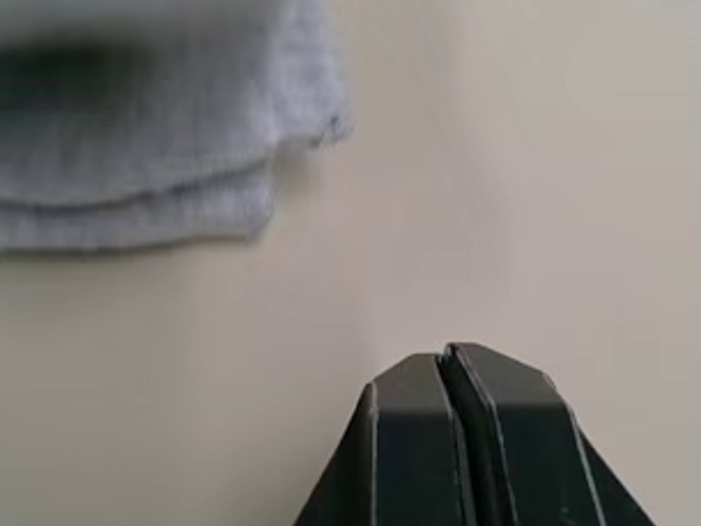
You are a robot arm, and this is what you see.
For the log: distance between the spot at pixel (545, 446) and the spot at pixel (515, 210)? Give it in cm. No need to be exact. Around 8 centimeters.
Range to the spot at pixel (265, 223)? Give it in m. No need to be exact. Around 0.13 meters.
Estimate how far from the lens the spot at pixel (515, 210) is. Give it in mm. Around 141 millimeters.
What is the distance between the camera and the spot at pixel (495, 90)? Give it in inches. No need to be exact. Around 6 inches.
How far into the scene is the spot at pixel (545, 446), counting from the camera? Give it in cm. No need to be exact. Around 7 centimeters.
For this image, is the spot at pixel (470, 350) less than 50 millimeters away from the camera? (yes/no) No.
